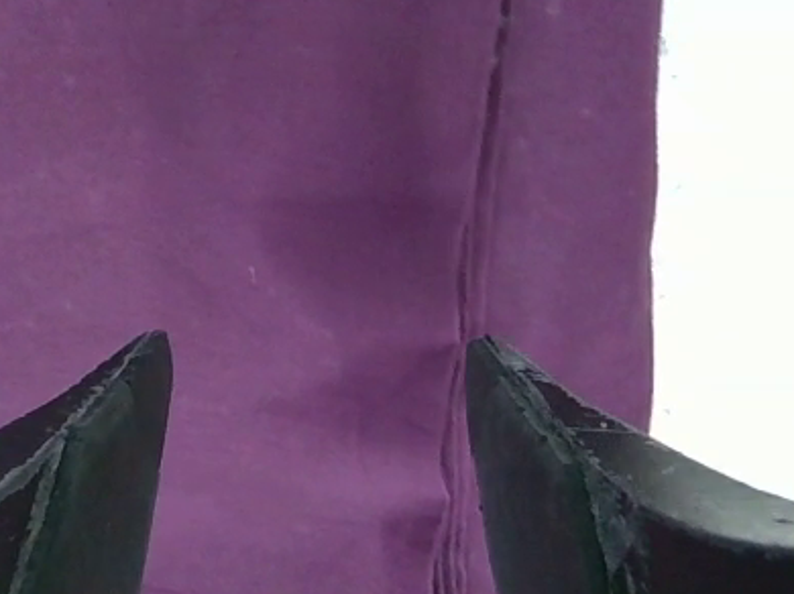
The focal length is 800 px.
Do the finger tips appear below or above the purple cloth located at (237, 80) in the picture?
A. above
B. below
B
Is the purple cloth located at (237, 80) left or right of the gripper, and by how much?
left: 1.8 cm
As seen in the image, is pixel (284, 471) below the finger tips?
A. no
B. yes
B
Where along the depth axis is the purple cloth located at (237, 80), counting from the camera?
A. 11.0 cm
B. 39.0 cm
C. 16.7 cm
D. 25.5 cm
C
